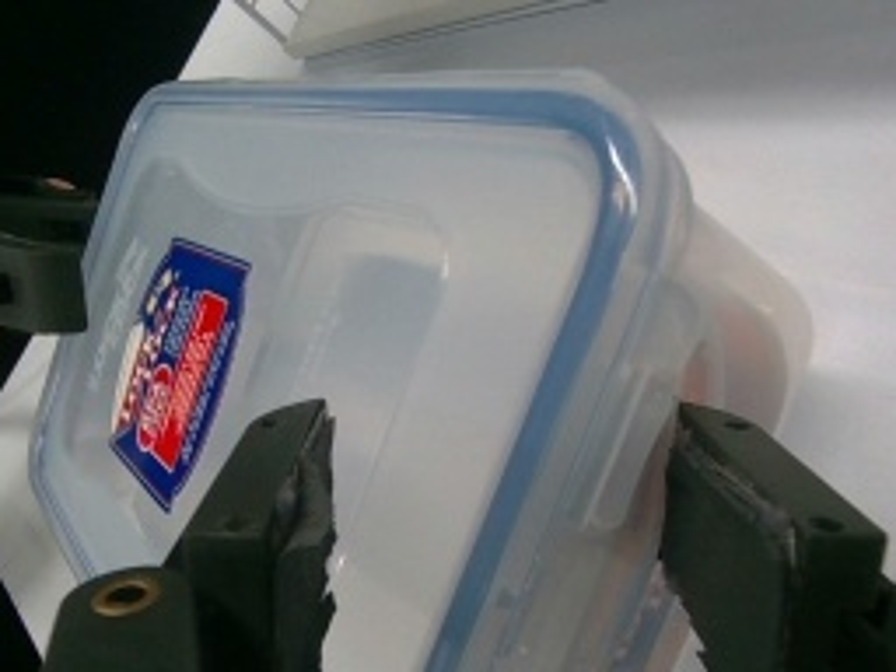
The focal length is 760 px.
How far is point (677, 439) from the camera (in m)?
0.094
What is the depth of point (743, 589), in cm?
7.6
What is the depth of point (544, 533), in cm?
8.7
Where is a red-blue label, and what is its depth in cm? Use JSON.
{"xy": [173, 376], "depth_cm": 19.9}
